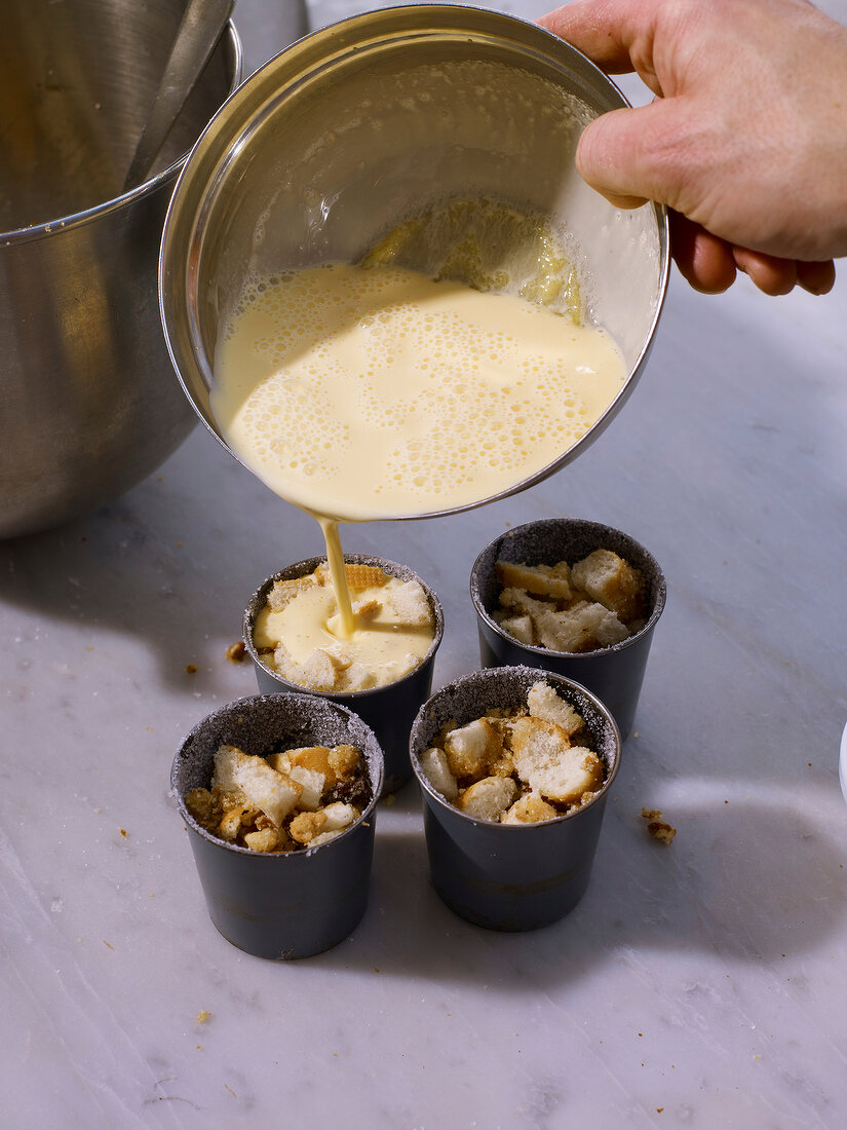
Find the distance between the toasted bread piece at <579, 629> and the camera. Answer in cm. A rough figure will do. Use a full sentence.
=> The range from the camera to the toasted bread piece at <579, 629> is 64 centimetres.
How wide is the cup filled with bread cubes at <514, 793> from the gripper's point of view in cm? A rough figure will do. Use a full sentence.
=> Measured across, the cup filled with bread cubes at <514, 793> comes to 6 centimetres.
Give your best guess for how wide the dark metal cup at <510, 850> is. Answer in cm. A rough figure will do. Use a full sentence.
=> Side to side, the width of the dark metal cup at <510, 850> is about 6 centimetres.
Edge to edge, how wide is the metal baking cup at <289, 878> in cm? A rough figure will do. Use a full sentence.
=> The metal baking cup at <289, 878> measures 6 centimetres across.
